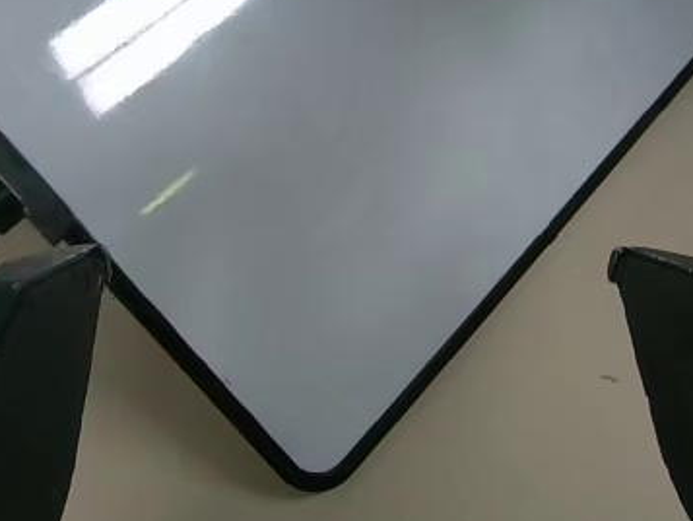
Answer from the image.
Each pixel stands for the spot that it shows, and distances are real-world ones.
d(pixel [26, 348], pixel [360, 173]) ... 10.1 centimeters
pixel [26, 348] distance from lens ... 7.3 centimeters
deeper of pixel [649, 107] and pixel [400, 220] ... Pixel [649, 107]
pixel [360, 173] vs pixel [682, 490] farther ... Pixel [360, 173]
viewer distance to pixel [577, 125] ... 19.1 centimeters
viewer distance to pixel [424, 98] ... 17.2 centimeters
